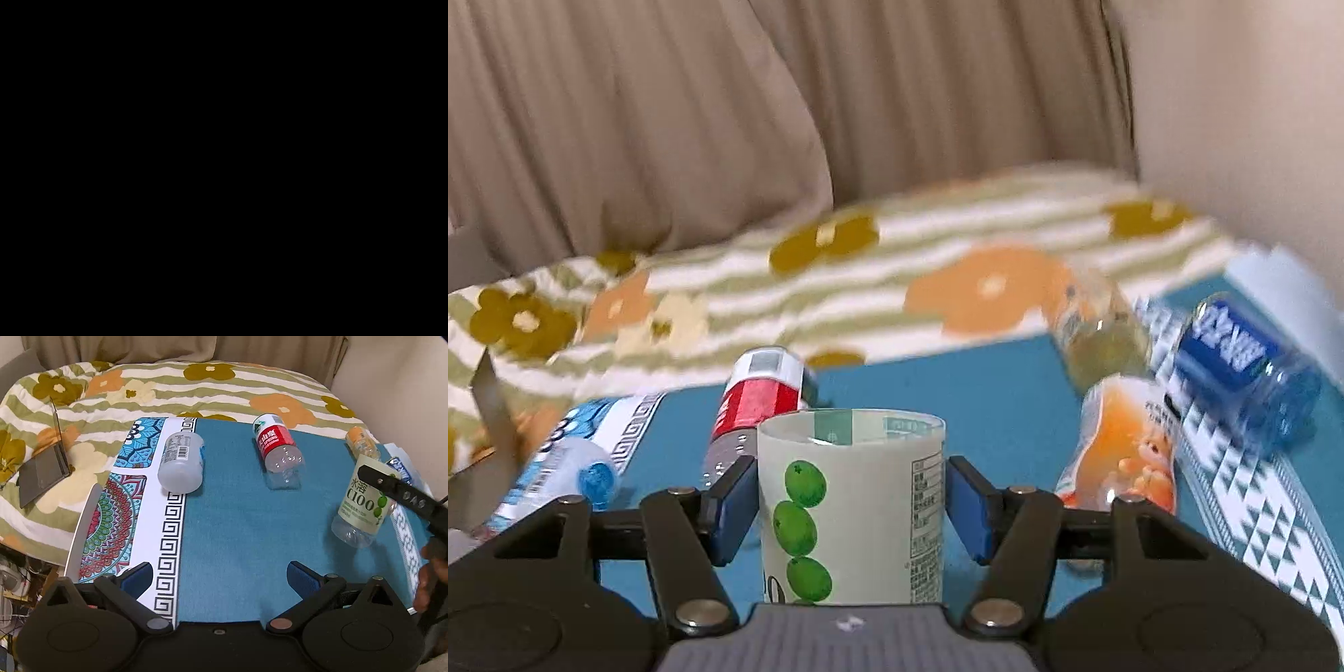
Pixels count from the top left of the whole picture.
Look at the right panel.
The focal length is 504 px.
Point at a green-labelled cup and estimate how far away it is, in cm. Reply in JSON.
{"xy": [851, 507], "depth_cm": 11.1}
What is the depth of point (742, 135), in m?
1.058
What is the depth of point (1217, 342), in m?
0.231
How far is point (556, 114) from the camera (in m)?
1.043
